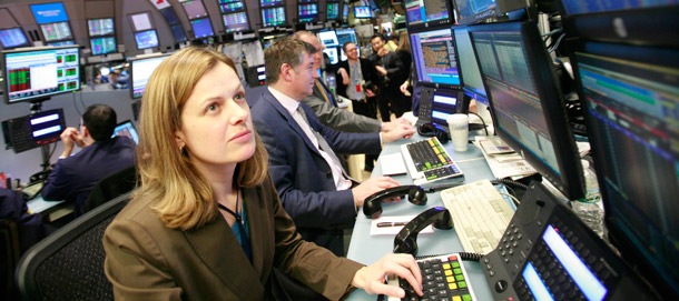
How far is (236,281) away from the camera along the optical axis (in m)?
0.98

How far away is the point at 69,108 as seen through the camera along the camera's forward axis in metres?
3.47

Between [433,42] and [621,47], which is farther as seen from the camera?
[433,42]

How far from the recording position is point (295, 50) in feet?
6.91

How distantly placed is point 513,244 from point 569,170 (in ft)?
0.64

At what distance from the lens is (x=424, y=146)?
1757mm

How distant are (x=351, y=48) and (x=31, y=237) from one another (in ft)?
14.7

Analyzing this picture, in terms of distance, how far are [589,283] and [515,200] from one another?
57 centimetres

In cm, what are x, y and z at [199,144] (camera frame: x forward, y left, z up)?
(96, 35, 1)

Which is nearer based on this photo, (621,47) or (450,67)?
(621,47)

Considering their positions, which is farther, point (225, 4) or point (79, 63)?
point (225, 4)

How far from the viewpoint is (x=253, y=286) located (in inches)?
40.4

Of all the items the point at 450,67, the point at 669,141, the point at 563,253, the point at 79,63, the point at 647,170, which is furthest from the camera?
the point at 79,63

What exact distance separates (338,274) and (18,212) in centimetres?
199

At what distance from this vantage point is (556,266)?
2.16 feet

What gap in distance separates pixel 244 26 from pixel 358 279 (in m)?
6.41

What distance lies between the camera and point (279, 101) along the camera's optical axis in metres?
2.01

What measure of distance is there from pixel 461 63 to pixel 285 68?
0.91 m

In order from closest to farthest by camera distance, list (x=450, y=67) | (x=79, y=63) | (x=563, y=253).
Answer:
(x=563, y=253)
(x=450, y=67)
(x=79, y=63)

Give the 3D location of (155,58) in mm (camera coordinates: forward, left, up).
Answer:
(3500, 1693, 849)

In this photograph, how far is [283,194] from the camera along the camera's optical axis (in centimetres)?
162

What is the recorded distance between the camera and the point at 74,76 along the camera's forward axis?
10.6 feet

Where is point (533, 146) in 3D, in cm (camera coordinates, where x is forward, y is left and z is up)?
(102, -52, 1)
